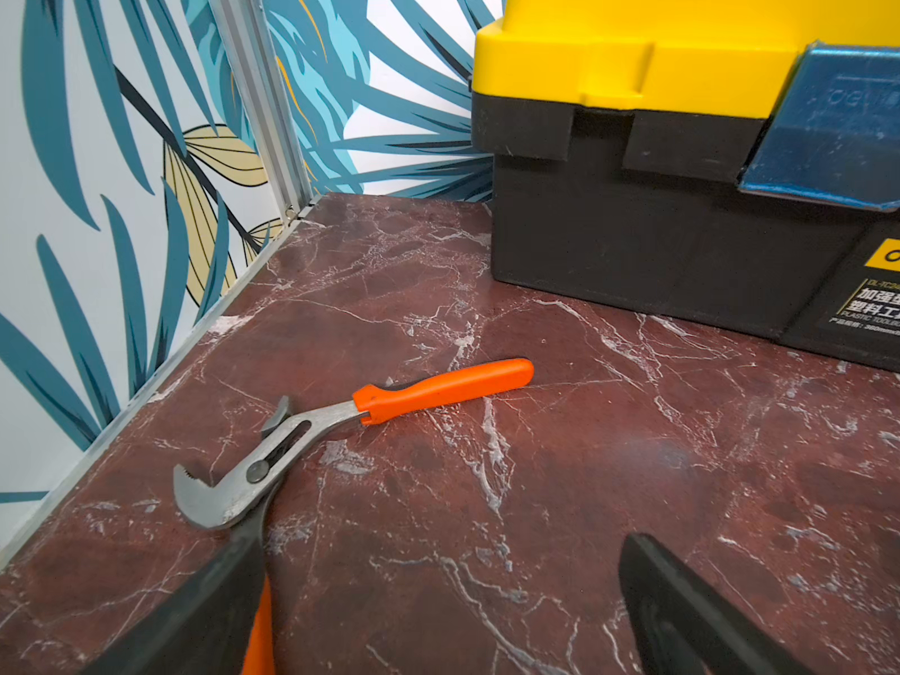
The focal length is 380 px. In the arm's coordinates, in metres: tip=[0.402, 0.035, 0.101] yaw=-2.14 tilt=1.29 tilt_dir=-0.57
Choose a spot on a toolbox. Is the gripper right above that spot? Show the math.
Toolbox: pixel (720, 146)
Spot straight below the gripper: (439, 637)
Offset right in the picture ≈ 0.136 m
Offset up in the picture ≈ 0.157 m
Picture right, in the arm's axes = (cos(yaw), sin(yaw)) = (cos(-2.14), sin(-2.14)) = (-0.539, -0.842)
Picture up, in the arm's axes = (-sin(yaw), cos(yaw)) = (0.842, -0.539)
Move = offset right · picture right + offset up · picture up = 0.136 · (-0.539, -0.842) + 0.157 · (0.842, -0.539) = (0.059, -0.199) m
New position = tip + move = (0.402, 0.035) + (0.059, -0.199) = (0.461, -0.164) m
Distance to move = √(0.059² + (-0.199)²) = 0.208 m
Lined up (within 0.02 m)? 0.208 ≥ 0.02, so no
